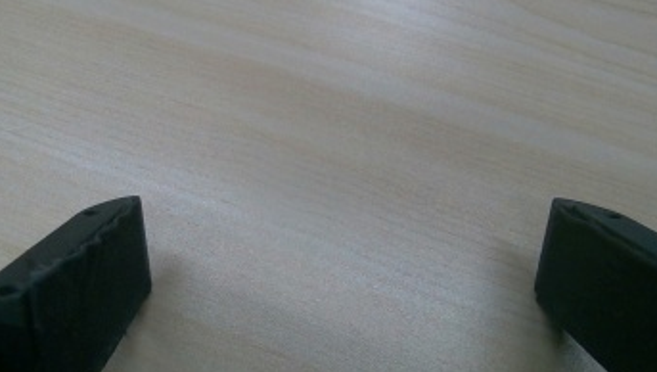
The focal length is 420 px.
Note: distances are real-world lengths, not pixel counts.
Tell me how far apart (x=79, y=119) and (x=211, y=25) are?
63mm

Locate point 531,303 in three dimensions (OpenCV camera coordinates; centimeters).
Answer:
(6.0, 3.5, 12.6)

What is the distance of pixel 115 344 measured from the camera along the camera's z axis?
78 millimetres

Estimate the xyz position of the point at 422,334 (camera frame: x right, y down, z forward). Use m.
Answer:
(0.027, 0.042, 0.121)

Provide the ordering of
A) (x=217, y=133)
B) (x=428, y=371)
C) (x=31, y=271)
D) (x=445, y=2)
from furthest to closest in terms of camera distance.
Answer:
1. (x=445, y=2)
2. (x=217, y=133)
3. (x=428, y=371)
4. (x=31, y=271)

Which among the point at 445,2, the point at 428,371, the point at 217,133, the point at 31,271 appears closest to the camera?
the point at 31,271

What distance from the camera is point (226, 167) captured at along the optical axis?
0.14 metres

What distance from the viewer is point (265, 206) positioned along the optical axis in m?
0.13

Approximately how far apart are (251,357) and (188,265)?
3.3 cm

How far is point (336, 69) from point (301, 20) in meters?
0.03

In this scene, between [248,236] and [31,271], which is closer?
[31,271]

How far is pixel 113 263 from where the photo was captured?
7.6 cm

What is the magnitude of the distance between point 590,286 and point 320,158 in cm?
8.5

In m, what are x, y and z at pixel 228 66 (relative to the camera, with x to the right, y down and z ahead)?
(-0.038, -0.046, 0.158)

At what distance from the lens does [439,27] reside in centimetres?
17.2

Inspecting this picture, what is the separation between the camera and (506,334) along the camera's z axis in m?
0.12

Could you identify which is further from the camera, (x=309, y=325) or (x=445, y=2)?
(x=445, y=2)

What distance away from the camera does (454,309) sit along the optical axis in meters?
0.12

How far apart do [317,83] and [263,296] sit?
0.263 ft

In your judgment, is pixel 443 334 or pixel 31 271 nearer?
pixel 31 271

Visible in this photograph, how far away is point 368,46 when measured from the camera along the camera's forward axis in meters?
0.17

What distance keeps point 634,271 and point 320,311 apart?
76 mm

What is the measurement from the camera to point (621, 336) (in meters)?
0.08
